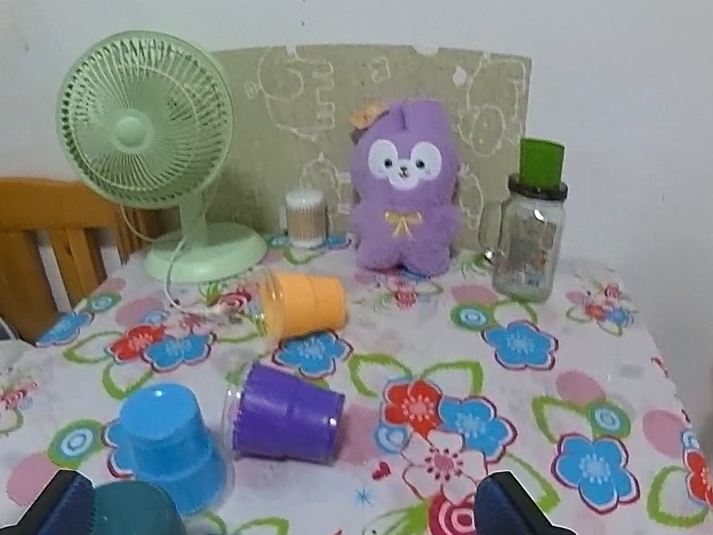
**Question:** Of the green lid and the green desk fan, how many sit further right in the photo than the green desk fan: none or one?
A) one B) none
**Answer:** A)

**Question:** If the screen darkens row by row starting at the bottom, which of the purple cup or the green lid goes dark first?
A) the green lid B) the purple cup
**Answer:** B)

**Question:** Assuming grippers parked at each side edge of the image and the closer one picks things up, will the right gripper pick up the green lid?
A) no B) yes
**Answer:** B)

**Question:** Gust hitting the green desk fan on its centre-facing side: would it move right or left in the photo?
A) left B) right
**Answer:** A)

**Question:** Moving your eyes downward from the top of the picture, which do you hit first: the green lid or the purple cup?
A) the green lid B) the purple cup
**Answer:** A)

